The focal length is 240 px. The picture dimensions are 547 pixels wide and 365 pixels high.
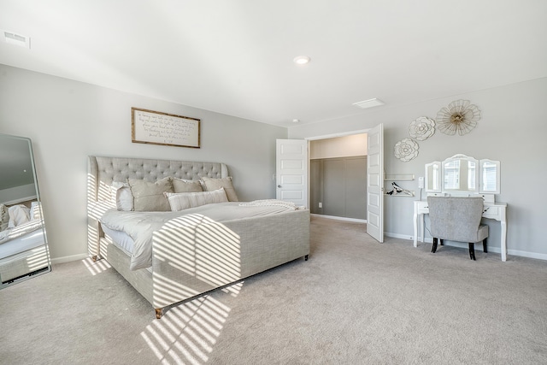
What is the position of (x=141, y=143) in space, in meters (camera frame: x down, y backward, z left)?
(-0.59, -3.59, 1.97)

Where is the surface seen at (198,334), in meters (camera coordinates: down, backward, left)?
(1.04, -1.64, 0.51)

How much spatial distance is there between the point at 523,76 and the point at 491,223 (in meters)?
1.98

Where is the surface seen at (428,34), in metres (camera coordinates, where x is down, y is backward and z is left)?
(-1.30, -2.11, -1.36)

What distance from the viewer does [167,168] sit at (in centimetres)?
377

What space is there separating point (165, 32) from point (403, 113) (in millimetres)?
3832

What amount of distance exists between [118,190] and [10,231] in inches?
39.9

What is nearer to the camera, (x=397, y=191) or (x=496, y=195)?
(x=496, y=195)

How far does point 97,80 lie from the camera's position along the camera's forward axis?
10.1 feet

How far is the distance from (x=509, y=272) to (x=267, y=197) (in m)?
3.94

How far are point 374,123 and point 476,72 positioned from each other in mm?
1742

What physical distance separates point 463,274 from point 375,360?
1.96m

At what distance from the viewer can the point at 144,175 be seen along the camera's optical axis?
3.52 metres

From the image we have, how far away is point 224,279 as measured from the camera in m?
2.24

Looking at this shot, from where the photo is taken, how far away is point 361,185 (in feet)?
19.8

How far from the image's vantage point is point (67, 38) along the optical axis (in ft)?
7.07

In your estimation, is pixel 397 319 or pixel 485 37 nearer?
pixel 397 319

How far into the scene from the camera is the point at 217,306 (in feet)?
6.57

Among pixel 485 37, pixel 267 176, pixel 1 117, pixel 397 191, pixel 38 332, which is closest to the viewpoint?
pixel 38 332

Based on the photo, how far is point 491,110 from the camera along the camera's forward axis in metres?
3.42

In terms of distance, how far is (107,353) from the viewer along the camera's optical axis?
1.46m

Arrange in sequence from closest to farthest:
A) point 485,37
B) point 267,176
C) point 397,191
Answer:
point 485,37
point 397,191
point 267,176
